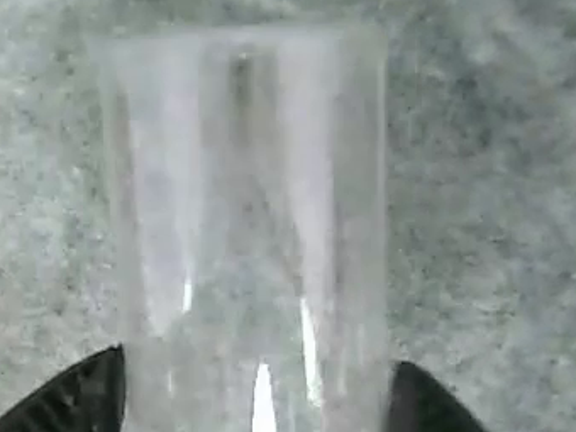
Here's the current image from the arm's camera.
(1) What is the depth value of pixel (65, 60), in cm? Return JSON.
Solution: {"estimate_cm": 15.4}
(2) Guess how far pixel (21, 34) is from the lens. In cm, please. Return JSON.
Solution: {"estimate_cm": 15.6}
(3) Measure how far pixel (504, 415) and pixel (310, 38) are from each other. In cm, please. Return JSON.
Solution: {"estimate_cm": 7.6}
